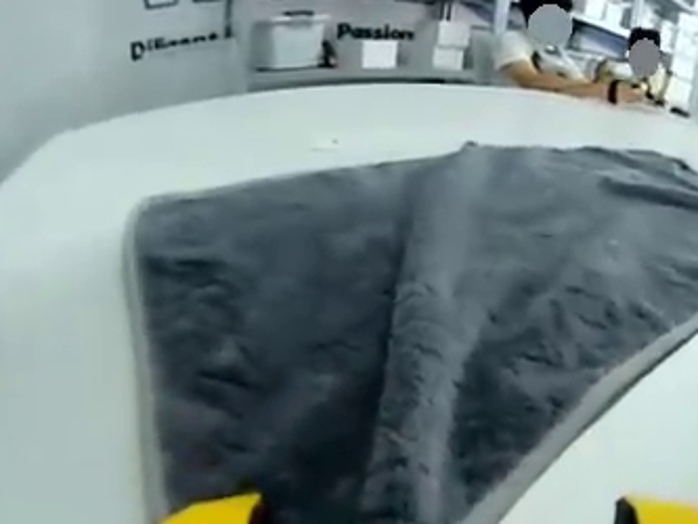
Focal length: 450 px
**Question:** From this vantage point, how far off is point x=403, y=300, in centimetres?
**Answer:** About 20.6 cm.

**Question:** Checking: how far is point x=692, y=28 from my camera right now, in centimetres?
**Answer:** About 328.6 cm.

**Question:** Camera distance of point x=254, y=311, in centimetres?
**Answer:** About 20.6 cm.

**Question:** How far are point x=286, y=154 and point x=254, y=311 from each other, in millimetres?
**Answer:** About 317 mm.

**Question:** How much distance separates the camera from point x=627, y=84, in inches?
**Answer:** About 46.6 in.

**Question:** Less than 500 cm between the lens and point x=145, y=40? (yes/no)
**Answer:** Yes.

